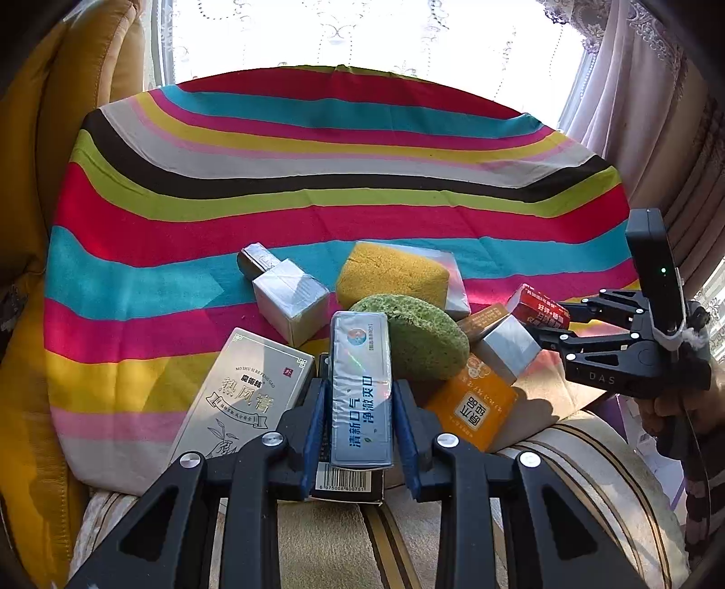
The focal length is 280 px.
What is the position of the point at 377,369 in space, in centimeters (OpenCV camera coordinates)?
(0.8, 2.3, 11.3)

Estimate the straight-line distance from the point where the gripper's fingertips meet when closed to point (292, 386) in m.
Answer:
0.032

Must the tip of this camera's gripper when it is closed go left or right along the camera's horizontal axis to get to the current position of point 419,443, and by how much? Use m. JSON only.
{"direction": "right", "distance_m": 0.019}

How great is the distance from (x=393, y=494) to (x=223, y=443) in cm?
10.7

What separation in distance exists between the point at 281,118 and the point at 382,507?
0.559 m

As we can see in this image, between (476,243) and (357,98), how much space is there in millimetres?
373

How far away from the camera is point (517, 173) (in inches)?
17.28

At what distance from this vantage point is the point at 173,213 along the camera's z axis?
0.859ft

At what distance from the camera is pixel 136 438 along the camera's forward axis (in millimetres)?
138

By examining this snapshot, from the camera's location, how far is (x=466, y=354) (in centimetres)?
14.5

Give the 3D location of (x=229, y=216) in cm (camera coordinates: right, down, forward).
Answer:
(-14.4, -10.9, 27.9)

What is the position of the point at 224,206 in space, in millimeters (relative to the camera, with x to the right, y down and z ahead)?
(-157, -126, 287)

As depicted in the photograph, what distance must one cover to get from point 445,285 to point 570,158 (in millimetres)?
533

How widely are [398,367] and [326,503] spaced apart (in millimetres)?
97

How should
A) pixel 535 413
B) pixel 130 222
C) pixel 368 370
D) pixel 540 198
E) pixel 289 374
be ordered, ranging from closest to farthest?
pixel 368 370 < pixel 289 374 < pixel 535 413 < pixel 130 222 < pixel 540 198

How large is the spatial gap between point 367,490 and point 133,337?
0.215 m

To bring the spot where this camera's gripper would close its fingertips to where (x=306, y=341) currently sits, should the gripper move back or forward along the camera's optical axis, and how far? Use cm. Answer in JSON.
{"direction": "forward", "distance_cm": 7.4}

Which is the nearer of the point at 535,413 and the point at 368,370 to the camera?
the point at 368,370

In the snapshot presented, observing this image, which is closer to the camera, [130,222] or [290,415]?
[290,415]

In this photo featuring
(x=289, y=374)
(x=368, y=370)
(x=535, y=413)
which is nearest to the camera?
(x=368, y=370)

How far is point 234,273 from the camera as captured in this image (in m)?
0.233

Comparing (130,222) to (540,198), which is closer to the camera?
(130,222)

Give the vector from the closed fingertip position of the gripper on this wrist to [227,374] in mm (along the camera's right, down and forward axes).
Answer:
(-67, -4, 0)

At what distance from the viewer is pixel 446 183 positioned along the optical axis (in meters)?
0.385

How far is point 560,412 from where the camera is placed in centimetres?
19.0

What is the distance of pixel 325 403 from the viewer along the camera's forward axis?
107mm

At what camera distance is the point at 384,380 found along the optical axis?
110mm
